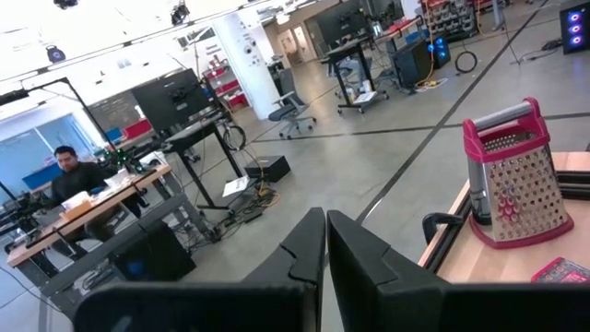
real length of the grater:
9.6 inches
